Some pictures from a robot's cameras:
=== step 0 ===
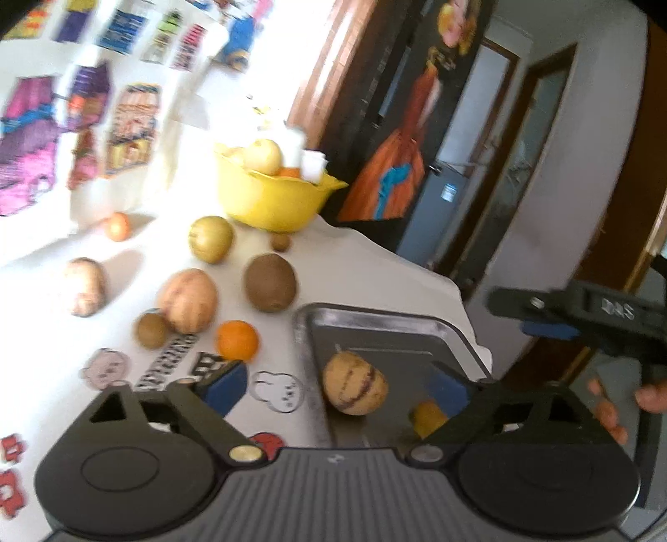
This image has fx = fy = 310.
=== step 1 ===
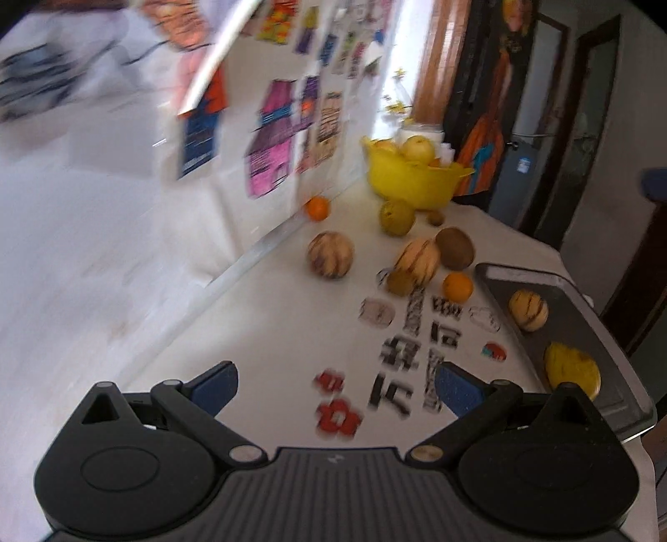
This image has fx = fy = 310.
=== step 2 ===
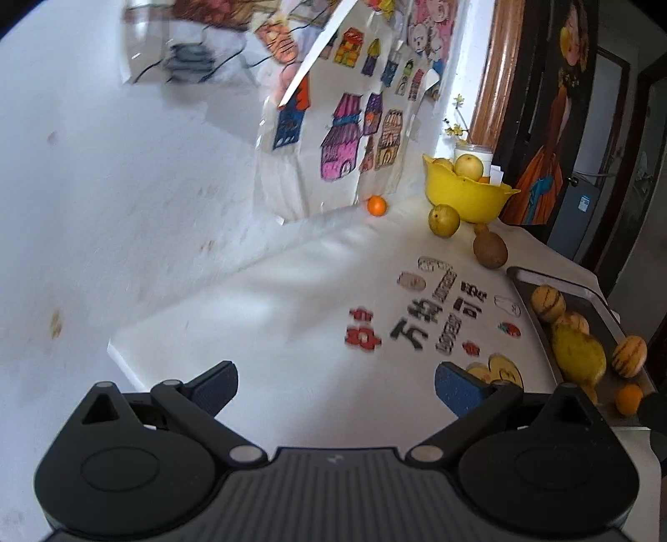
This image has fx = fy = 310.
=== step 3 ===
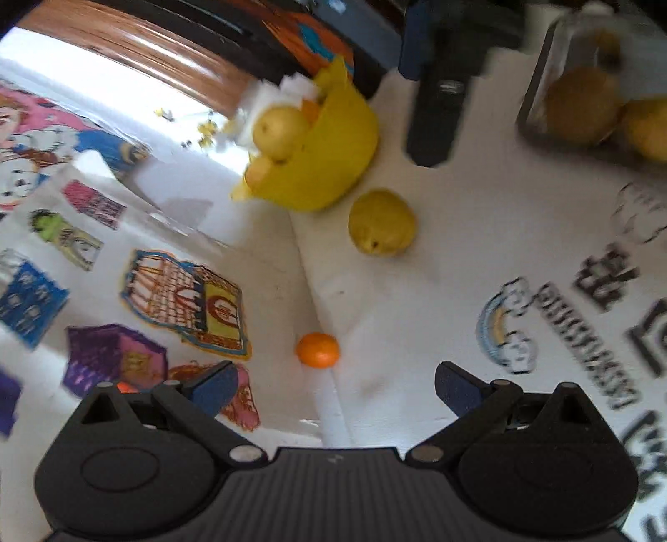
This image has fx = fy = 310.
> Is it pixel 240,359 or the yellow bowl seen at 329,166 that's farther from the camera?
the yellow bowl seen at 329,166
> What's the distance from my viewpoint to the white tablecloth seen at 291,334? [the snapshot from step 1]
0.246 m
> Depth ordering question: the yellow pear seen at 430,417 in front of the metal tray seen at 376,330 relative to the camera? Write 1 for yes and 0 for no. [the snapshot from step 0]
1
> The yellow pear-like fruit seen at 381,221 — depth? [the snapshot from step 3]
0.220 m
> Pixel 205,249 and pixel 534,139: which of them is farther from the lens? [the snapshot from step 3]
pixel 205,249
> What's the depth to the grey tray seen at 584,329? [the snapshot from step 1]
0.330 m
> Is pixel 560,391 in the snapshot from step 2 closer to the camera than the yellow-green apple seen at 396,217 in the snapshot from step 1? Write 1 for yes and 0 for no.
1
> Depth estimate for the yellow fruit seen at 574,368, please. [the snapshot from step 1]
0.209 m
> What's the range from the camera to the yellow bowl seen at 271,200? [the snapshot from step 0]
0.400 m
